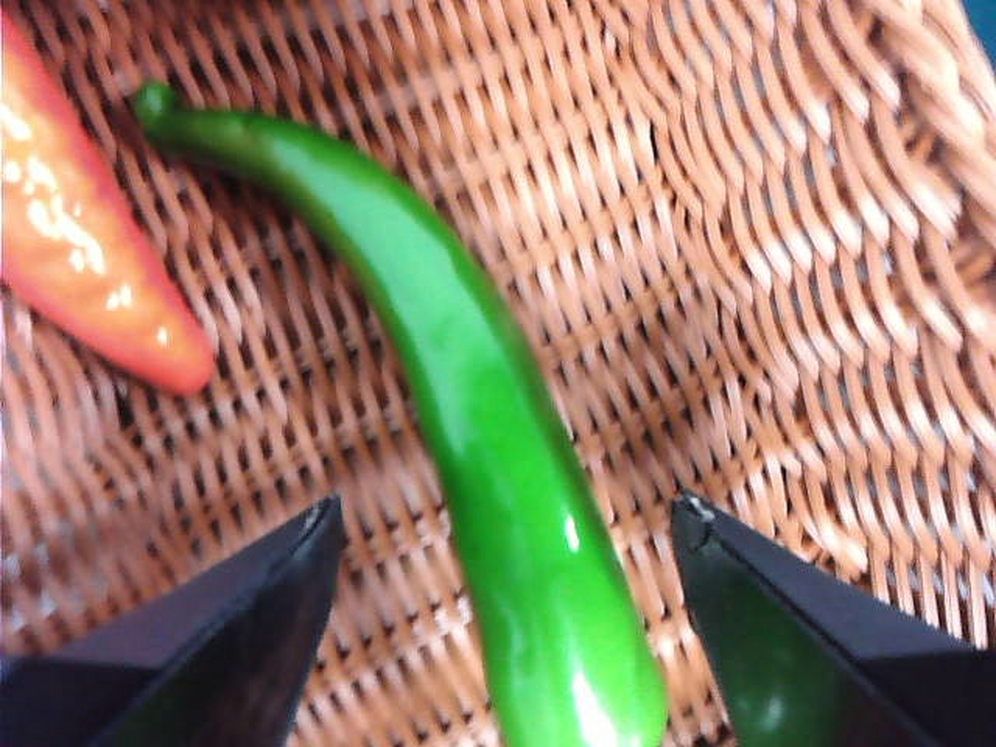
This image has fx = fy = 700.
Operator: Relative to the gripper, how far over to the left or right is the orange carrot seen at column 80, row 265? I need it in cm.
Robot: left 7.7
Operator: Which ways, and how much each, should the gripper shift so its fingertips land on the long glossy green pepper seen at column 469, row 374? I need it in cm.
Robot: left 0.7 / up 3.0 / back 0.3
Operator: What's the along-axis gap between the gripper tips and the orange carrot seen at column 80, row 265? I need it in cm. Digits only.
Robot: 1.2
